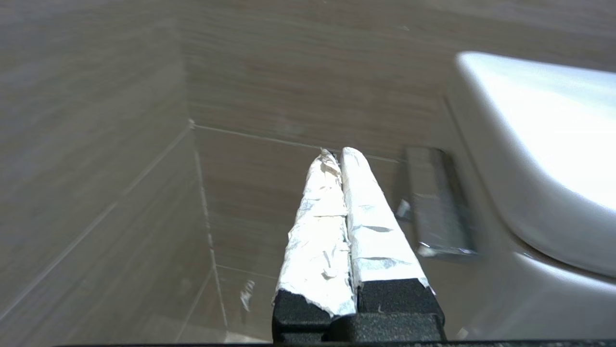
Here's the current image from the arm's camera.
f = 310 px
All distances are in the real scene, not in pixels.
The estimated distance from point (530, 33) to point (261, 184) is 367 mm.
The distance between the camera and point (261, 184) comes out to 478 mm.
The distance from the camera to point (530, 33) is 301 mm.
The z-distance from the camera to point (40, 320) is 236 mm.
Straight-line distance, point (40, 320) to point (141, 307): 153 mm.
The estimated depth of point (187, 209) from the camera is 457 mm.
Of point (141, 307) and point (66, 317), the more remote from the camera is point (141, 307).
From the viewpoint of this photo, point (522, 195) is 125 mm away.
